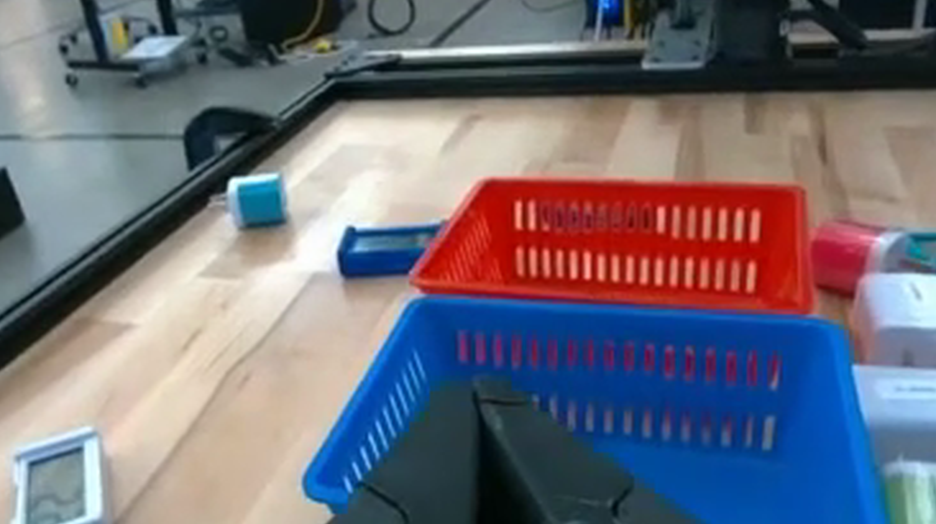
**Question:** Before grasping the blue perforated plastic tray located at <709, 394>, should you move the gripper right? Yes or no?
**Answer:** yes

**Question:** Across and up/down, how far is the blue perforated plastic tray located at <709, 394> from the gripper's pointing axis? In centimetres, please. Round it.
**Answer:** 10 to the right, 9 down

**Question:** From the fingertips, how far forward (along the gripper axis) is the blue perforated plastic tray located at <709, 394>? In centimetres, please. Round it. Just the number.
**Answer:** 17

